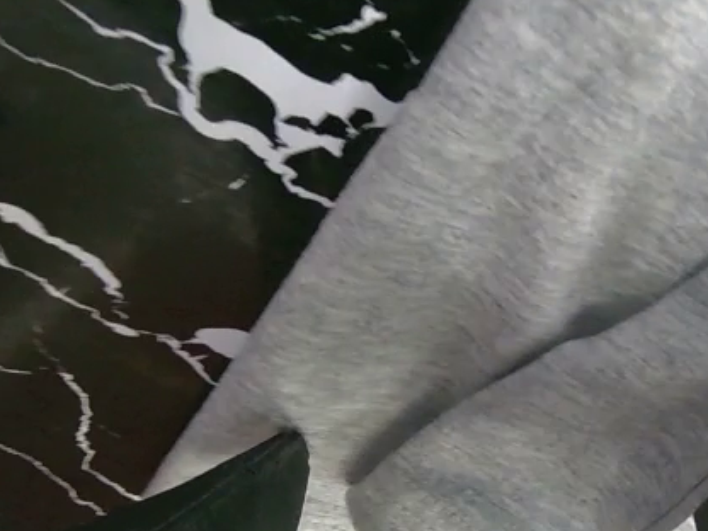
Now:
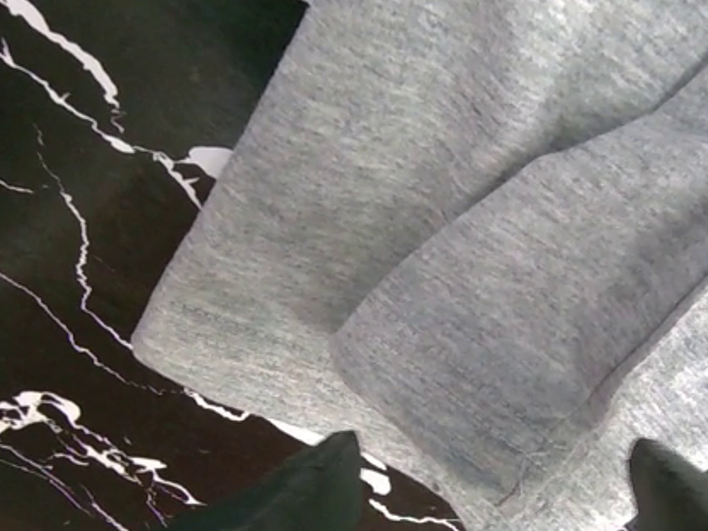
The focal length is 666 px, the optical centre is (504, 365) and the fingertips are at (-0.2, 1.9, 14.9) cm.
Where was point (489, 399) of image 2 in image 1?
out of view
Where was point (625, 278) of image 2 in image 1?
[646, 448]
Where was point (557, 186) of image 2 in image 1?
[581, 375]
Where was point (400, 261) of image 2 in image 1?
[420, 428]
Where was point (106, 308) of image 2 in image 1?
[111, 467]
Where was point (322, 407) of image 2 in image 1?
out of view
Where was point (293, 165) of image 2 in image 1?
[311, 360]
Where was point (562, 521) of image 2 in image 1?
out of view
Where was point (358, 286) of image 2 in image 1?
[375, 445]
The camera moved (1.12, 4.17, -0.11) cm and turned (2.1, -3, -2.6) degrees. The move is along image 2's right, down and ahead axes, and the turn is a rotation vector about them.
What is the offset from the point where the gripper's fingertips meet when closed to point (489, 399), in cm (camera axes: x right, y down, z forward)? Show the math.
Same point in image 1: out of view, so can't triangulate
Depth ≈ 15.1 cm
Right of the camera = (x - centre x) * depth / focal length = (489 - 504) * 15.1 / 666 = -0.3 cm
Down from the camera = (y - centre y) * depth / focal length = (399 - 365) * 15.1 / 666 = 0.8 cm
Offset = (right, down, depth) - fingertips = (-0.3, 0.8, 15.1) - (-0.2, 1.9, 14.9) = (-0.1, -1.1, 0.2) cm
Would the fingertips close on that exact spot? maybe
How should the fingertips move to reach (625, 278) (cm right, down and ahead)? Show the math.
Same point in image 1: (646, 448)
Lens distortion: small
Without the rotation = (646, 448) rotated by (-2.1, 3, 2.6) degrees = (679, 481)
Shift in y = 481 - 278 = 203 px
Pixels from centre = 481 - 365 = 116 px
Depth = (focal length * move down - pixels from centre * move ahead) / shift = (666 * 4.17 - 116 * (-0.11)) / 203 = (2777.22 - (-12.76)) / 203 = 2789.98 / 203 = 13.7 cm
Right of the camera = (x - centre x) * depth / focal length = (625 - 504) * 13.7 / 666 = 2.5 cm
Down from the camera = (y - centre y) * depth / focal length = (278 - 365) * 13.7 / 666 = -1.8 cm
Offset = (right, down, depth) - fingertips = (2.5, -1.8, 13.7) - (-0.2, 1.9, 14.9) = (2.7, -3.7, -1.2) cm
Would the fingertips close on that exact spot? no
